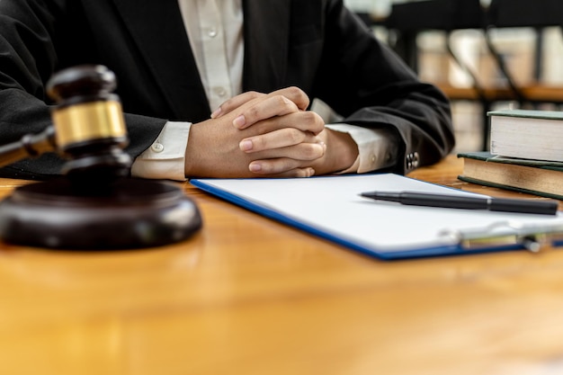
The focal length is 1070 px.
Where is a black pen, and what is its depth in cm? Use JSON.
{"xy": [466, 202], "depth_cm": 76.5}
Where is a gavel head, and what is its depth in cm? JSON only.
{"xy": [89, 123], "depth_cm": 67.2}
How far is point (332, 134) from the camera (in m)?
1.063
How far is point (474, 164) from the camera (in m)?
0.961
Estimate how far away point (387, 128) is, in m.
1.093
